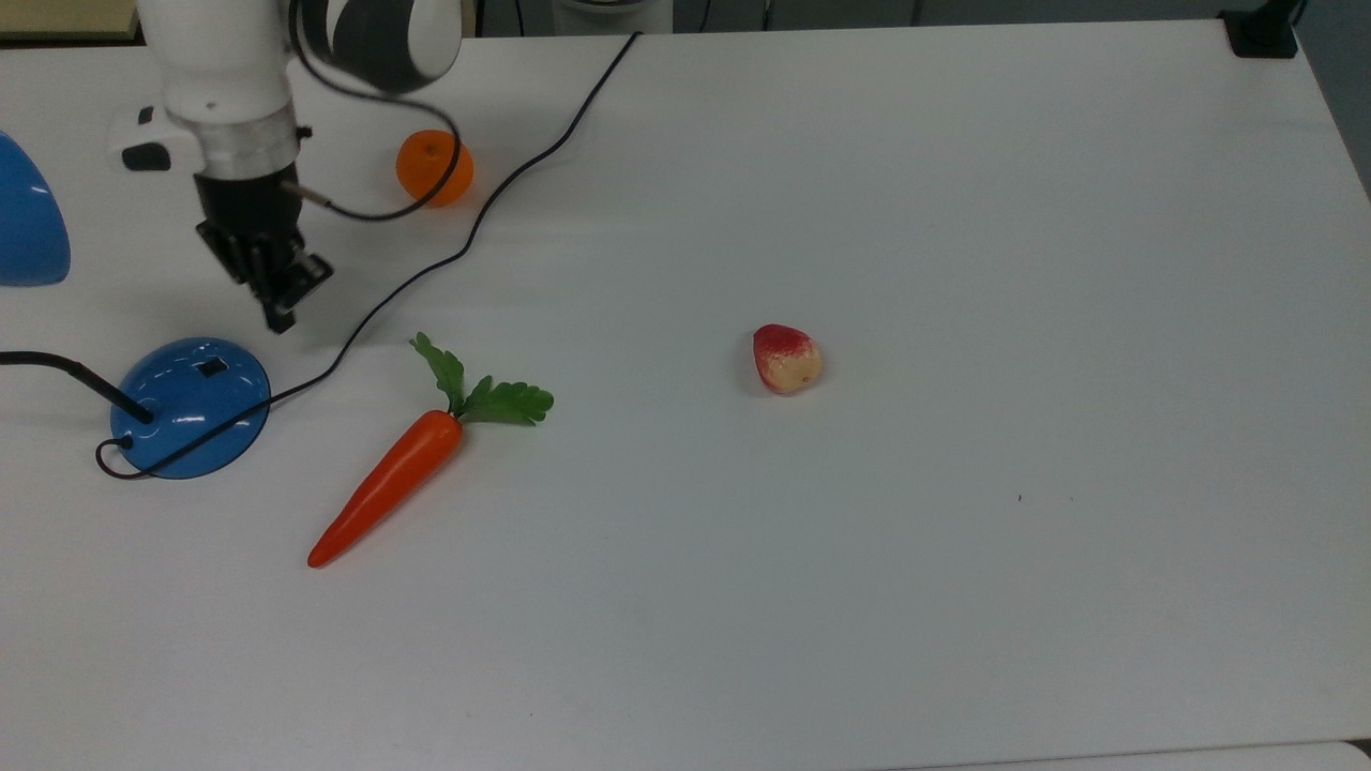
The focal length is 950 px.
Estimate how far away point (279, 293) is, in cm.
81.6
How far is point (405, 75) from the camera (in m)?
0.688
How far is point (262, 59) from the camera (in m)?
0.655
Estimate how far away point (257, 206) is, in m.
0.728
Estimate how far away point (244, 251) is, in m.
0.790
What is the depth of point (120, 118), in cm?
69.3
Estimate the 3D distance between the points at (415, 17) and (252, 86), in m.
0.122
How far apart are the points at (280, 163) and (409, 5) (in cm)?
15.7
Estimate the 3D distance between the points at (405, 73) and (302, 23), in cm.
7.8
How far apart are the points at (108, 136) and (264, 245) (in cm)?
13.3
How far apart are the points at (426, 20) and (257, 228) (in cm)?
21.4
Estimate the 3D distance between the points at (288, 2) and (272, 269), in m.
0.218
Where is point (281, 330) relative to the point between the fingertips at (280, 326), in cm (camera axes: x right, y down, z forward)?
0.5, 0.4, -1.0
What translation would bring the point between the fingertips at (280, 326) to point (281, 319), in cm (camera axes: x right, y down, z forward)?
0.9, -0.4, -2.0
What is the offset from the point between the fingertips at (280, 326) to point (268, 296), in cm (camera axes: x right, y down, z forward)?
0.9, -2.3, -4.5
